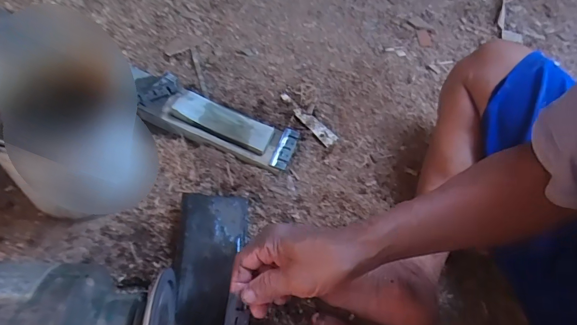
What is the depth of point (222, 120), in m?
0.652
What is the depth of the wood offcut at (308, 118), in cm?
72.9
